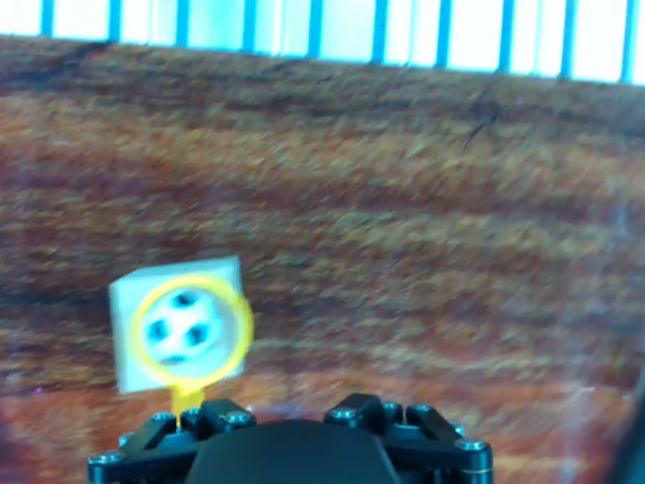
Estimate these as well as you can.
From the viewpoint of this photo, the spot at (229,84) is 36.8 cm away.
Straight-line distance, the spot at (437,164) to the spot at (237,50): 14.1 cm.
The vector from the spot at (139,97) to the spot at (182,113) has a length of 2.7 cm.
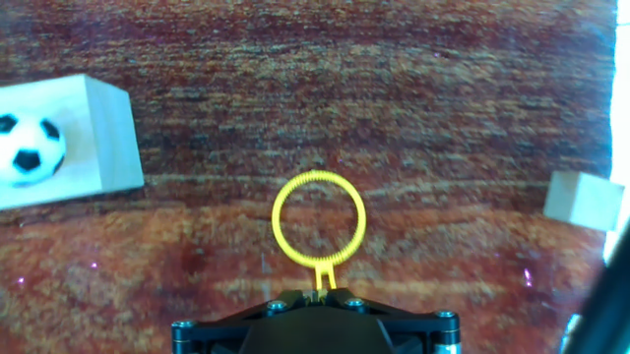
From the viewpoint of this photo, the spot at (284,57) is 28.2 cm away.
Straight-line distance, the spot at (202,51) to the spot at (533,308): 27.1 cm.
The vector from the spot at (231,76) to the spot at (284,57) has a length of 3.6 cm.
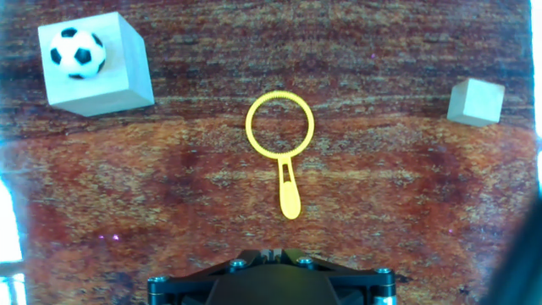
From the viewpoint of this photo, the spot at (51,65) is 27.8 cm away.
Straight-line distance, the spot at (324,106) to the spot at (42,200): 25.9 cm.
The vector from the spot at (279,91) to the spot at (51,65) has a length of 17.6 cm.
